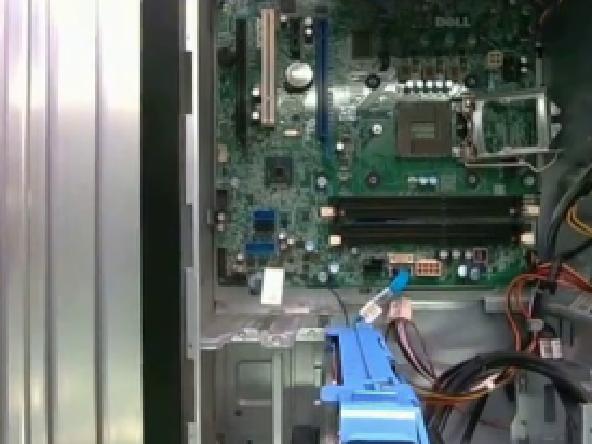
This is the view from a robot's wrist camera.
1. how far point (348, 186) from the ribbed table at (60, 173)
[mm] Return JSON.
{"result_mm": 232}
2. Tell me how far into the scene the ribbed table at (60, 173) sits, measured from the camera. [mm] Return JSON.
{"result_mm": 460}
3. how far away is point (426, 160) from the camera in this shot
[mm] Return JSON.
{"result_mm": 427}
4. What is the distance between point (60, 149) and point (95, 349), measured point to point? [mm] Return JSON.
{"result_mm": 164}
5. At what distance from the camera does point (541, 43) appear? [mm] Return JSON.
{"result_mm": 423}
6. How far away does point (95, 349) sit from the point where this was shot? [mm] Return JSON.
{"result_mm": 451}
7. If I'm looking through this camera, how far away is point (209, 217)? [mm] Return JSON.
{"result_mm": 417}
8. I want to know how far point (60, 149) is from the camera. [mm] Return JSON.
{"result_mm": 461}
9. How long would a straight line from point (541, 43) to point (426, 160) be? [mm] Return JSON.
{"result_mm": 127}
